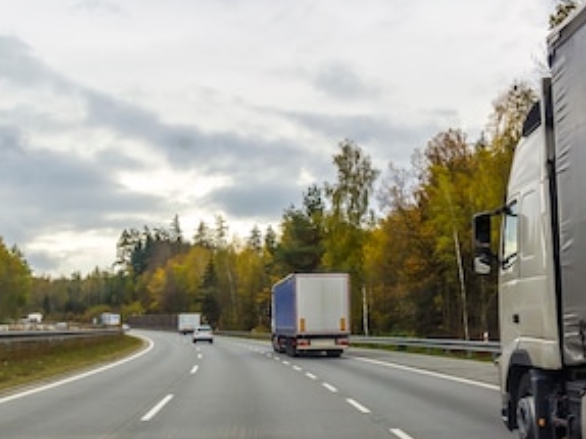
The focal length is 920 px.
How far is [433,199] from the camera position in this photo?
177 feet

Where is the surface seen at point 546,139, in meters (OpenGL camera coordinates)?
(2.47, 0.78, -8.96)

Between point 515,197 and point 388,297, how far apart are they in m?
51.8

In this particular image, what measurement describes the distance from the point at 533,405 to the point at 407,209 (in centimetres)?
4988

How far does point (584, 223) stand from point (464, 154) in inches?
1936

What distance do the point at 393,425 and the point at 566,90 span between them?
6704 millimetres

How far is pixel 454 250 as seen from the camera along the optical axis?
167 ft

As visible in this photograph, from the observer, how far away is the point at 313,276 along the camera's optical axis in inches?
1531

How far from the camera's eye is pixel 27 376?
26619 millimetres

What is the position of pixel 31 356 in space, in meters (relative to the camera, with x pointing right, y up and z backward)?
(-10.06, -5.28, -35.70)

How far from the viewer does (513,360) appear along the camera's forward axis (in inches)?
389

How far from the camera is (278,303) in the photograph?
45938mm

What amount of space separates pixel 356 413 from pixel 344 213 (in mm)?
61734

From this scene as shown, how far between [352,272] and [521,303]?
6427 cm

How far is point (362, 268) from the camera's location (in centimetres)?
7147

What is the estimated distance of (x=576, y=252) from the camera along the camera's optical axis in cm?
809

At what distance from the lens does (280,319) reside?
45.1m

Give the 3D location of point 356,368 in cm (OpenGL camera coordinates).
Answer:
(205, -482, -2967)
